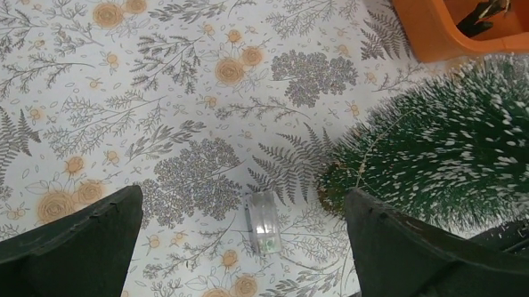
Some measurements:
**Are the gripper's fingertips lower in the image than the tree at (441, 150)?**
yes

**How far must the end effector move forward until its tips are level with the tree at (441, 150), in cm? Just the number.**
2.5

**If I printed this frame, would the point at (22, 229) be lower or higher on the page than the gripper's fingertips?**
lower

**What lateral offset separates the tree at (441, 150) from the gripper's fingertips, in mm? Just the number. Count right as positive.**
95

